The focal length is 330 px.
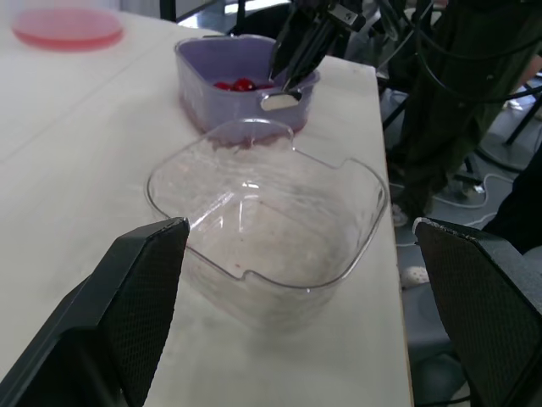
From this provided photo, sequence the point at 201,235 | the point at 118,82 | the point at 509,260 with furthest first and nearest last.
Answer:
1. the point at 118,82
2. the point at 201,235
3. the point at 509,260

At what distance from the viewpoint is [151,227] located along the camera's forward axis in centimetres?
8.7

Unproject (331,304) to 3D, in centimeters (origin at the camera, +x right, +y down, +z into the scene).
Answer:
(4.4, 7.5, 26.0)

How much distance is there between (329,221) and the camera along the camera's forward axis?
0.324 meters

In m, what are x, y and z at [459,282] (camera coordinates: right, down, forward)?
(0.044, 0.018, 0.079)

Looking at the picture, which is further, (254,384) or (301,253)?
(301,253)

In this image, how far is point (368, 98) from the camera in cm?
55.4

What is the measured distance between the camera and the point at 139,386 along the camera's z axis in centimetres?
6.7

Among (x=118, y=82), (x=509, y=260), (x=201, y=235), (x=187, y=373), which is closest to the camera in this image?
(x=509, y=260)

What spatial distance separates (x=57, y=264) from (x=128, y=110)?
0.762 feet

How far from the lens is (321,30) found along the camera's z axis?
0.298m

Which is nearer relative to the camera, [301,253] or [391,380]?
[391,380]

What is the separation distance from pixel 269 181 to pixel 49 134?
0.799ft

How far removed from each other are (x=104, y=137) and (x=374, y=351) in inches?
13.31

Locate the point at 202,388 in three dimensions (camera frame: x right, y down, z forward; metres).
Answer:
(-0.044, 0.110, 0.203)

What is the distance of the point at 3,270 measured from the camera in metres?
0.234

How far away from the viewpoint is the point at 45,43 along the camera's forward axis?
1.611 feet

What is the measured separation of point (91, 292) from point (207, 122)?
324 mm

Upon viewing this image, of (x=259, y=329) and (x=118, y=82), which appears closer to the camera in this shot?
(x=259, y=329)

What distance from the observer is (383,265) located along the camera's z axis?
29.9 cm

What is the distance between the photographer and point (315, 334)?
24.0 centimetres

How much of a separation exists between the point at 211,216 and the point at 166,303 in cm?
22.5
